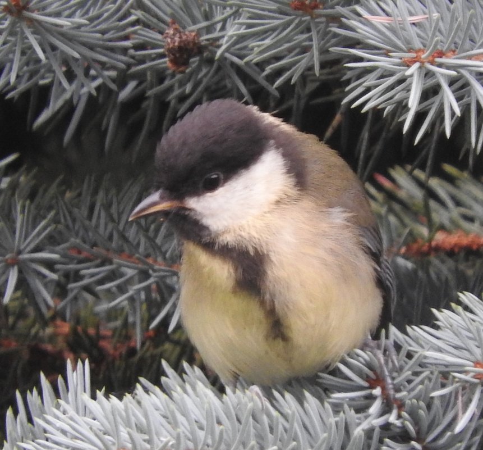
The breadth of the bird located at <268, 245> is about 0.052 metres.
